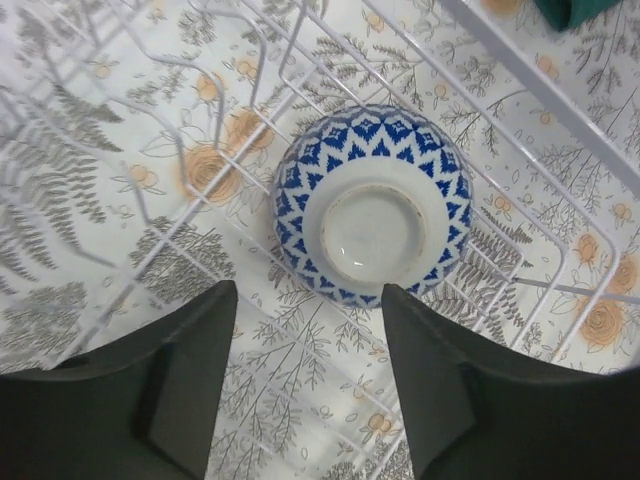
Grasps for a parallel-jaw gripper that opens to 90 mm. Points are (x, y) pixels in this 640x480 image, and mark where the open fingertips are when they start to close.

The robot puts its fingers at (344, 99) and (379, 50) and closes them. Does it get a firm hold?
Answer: Yes

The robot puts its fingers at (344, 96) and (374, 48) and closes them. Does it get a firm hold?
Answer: Yes

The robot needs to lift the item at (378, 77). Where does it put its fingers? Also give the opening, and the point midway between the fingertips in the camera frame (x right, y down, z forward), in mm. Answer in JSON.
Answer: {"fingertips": [[345, 94], [378, 55]], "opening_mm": 38, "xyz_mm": [34, -115, 266]}

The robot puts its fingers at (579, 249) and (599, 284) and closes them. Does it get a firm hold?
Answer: Yes

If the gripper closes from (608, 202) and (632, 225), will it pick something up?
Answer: No

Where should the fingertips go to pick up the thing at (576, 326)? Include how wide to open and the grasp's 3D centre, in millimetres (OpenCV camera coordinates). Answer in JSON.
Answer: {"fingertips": [[569, 262], [591, 289]], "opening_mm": 28, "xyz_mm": [200, 24, 288]}

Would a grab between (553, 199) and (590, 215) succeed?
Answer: No

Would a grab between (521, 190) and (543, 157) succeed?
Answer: Yes

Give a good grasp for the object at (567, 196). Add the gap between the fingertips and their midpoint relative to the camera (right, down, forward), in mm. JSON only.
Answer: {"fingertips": [[556, 216], [577, 189]], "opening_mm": 29, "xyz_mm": [196, -32, 298]}

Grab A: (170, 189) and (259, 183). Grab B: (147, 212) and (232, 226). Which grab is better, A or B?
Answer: B

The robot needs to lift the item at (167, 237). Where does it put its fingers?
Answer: [[199, 172], [232, 199]]

